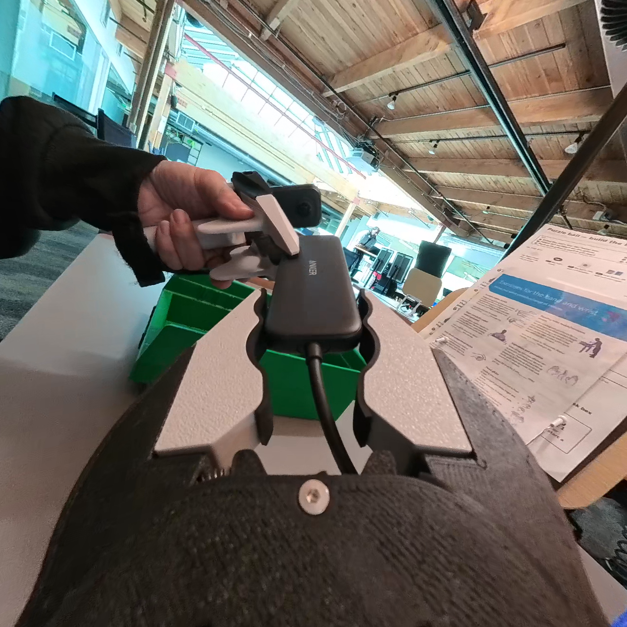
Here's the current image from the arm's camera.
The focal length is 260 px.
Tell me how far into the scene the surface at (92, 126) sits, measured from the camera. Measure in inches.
Depth: 93 in.
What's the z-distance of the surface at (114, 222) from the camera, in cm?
It's roughly 20 cm from the lens.
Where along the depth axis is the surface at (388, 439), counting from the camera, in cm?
Approximately 7 cm.
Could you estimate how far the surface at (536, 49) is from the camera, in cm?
It's roughly 257 cm from the lens.
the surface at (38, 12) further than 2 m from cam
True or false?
true
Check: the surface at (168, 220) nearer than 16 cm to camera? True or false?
false
